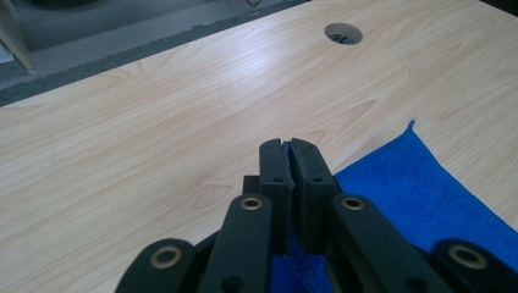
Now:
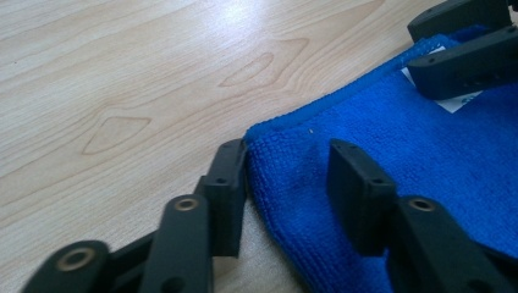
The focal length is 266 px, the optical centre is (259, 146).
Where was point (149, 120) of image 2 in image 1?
[230, 187]
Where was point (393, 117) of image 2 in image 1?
[379, 187]
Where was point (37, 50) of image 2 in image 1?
[159, 140]
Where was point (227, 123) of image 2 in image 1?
hidden
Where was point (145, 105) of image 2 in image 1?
[227, 177]
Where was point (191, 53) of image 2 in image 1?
[251, 142]
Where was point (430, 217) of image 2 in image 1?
on the gripper
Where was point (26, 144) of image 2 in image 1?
[162, 201]
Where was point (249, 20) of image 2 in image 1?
[286, 118]
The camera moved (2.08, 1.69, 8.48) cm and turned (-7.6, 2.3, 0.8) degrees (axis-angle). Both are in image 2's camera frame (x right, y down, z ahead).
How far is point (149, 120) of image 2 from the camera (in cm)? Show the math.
Match in image 1: (230, 187)
Lens distortion: small
Corrected for the turn = (230, 187) rotated by (7.6, -2.3, -0.8) degrees = (220, 152)
Disparity in x = 220 - 149 = 71 px
Pixels from centre = 220 - 259 = -39 px
Depth = (focal length * move right - pixels from centre * move ahead) / disparity = (266 * 2.08 - (-39) * 8.48) / 71 = (553.28 - (-330.72)) / 71 = 884 / 71 = 12.5 cm
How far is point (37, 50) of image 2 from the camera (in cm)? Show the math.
Match in image 1: (159, 140)
Lens distortion: small
Corrected for the turn = (159, 140) rotated by (7.6, -2.3, -0.8) degrees = (145, 106)
Disparity in x = 145 - 37 = 108 px
Pixels from centre = 145 - 259 = -114 px
Depth = (focal length * move right - pixels from centre * move ahead) / disparity = (266 * 2.08 - (-114) * 8.48) / 108 = (553.28 - (-966.72)) / 108 = 1520 / 108 = 14.1 cm
